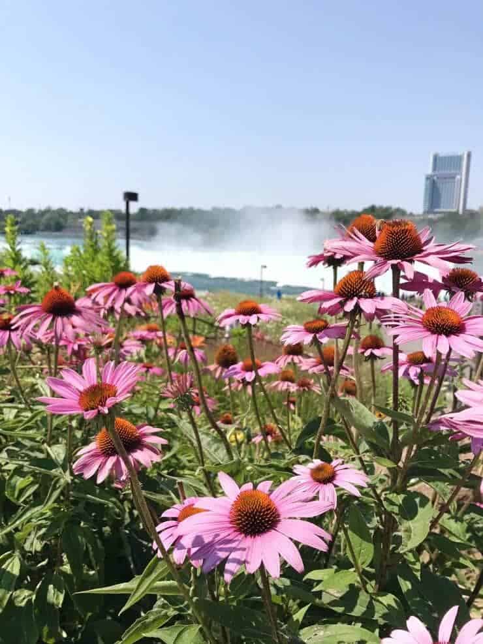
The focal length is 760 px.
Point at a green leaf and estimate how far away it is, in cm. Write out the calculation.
Position in the image: (359, 537)
Edge pixels: (352, 504), (365, 567)
Apparent size = √((365 − 352)² + (567 − 504)²) = 64 px
Actual size ≈ 5.8 cm
Depth = focal length × actual size ÷ apparent size = 760 × 5.8 ÷ 64 = 68.9 cm
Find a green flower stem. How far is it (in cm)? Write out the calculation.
Position in the image: (395, 369)
Edge pixels: (395, 263), (395, 459)
Apparent size = 459 − 263 = 196 px
Actual size ≈ 17.7 cm
Depth = focal length × actual size ÷ apparent size = 760 × 17.7 ÷ 196 = 68.6 cm
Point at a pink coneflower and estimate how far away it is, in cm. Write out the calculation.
Position in the image: (253, 528)
Edge pixels: (180, 533), (329, 508)
Apparent size = √((329 − 180)² + (533 − 508)²) = 151 px
Actual size ≈ 10.6 cm
Depth = focal length × actual size ÷ apparent size = 760 × 10.6 ÷ 151 = 53.4 cm
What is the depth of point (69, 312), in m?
0.87
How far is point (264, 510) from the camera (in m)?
0.54
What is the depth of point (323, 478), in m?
0.65
